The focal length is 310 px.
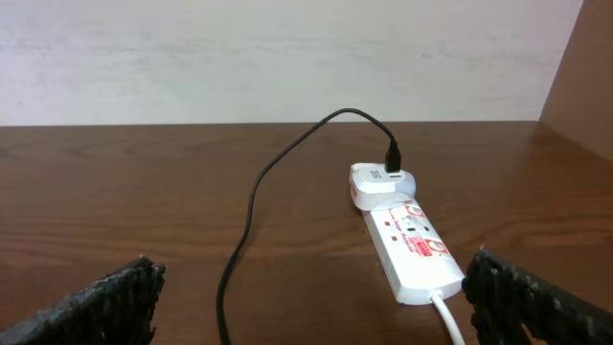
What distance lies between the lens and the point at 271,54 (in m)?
0.553

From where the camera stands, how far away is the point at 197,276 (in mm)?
295

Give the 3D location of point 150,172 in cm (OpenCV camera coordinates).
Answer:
(-22.3, 0.3, 45.2)

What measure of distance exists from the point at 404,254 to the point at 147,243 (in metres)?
0.264

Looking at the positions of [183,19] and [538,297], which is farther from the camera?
[183,19]

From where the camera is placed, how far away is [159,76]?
0.554 meters

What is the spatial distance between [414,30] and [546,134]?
0.333m

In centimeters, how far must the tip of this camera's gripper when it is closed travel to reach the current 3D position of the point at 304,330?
18.3

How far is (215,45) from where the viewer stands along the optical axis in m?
0.537

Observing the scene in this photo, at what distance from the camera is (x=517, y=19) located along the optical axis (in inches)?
22.04

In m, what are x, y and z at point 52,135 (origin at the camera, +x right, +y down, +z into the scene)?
(-0.451, -0.064, 0.551)

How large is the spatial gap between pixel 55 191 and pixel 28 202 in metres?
0.030

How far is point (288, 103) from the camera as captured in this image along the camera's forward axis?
1.979ft

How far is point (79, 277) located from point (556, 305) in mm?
358

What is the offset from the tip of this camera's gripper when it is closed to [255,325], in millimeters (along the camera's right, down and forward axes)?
(-40, 92, 159)

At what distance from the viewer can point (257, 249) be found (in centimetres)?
32.8

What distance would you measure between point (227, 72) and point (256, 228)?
0.331 metres

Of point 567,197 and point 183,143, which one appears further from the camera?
point 183,143

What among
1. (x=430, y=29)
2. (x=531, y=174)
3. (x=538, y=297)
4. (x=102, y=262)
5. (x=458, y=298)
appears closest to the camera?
(x=538, y=297)

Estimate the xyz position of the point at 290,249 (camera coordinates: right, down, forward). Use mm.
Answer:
(-14, 83, 328)

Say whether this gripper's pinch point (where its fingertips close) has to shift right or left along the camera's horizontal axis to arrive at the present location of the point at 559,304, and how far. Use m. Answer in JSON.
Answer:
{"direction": "right", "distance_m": 0.051}

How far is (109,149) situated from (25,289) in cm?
27.9

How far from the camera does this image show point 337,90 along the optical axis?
0.598 meters

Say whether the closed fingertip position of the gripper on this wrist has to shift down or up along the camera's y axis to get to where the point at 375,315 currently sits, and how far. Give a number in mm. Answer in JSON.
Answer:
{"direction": "down", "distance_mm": 88}

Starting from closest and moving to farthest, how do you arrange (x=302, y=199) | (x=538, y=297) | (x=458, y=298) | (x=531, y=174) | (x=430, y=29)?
(x=538, y=297) → (x=458, y=298) → (x=302, y=199) → (x=531, y=174) → (x=430, y=29)

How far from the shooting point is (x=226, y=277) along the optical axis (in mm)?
295

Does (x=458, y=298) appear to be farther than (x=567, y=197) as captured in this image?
No
